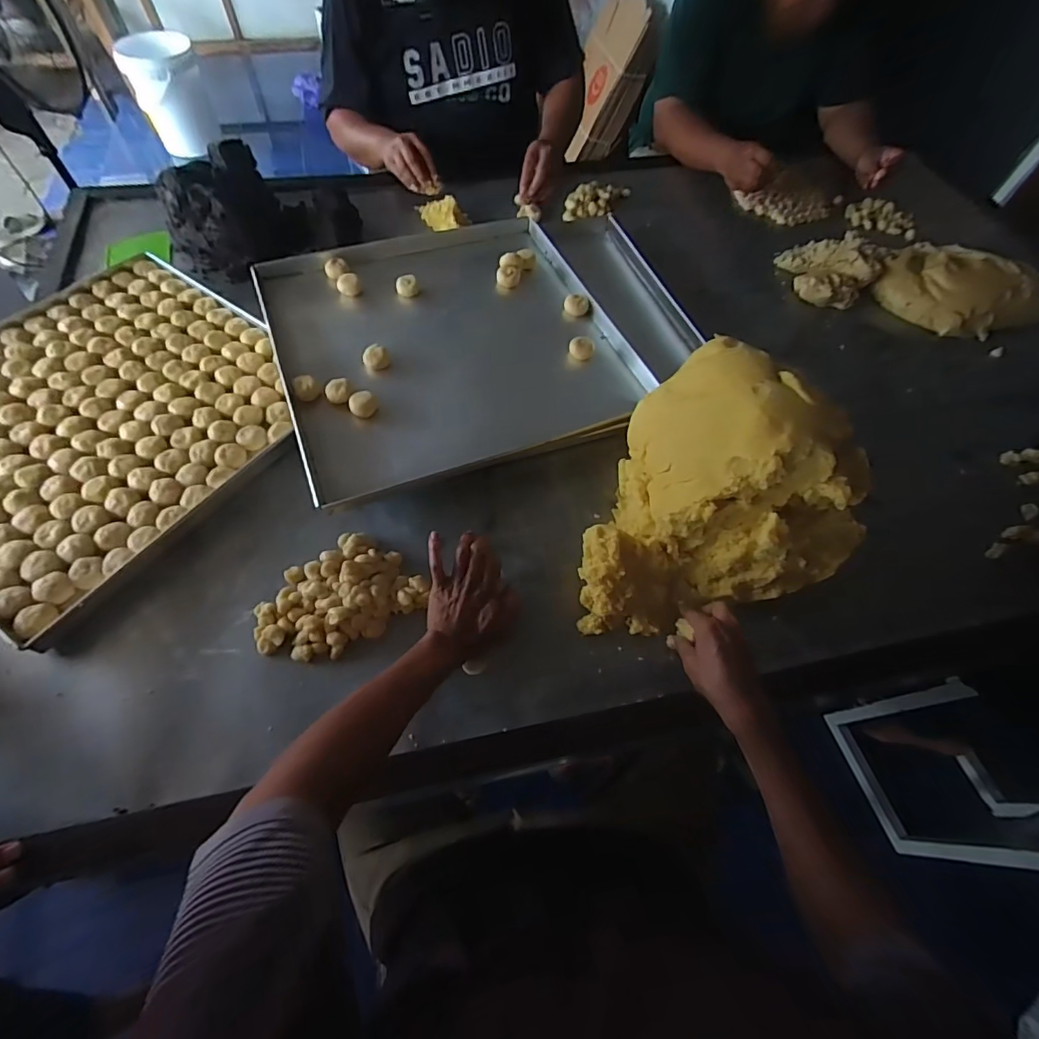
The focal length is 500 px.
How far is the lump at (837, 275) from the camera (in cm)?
98.8
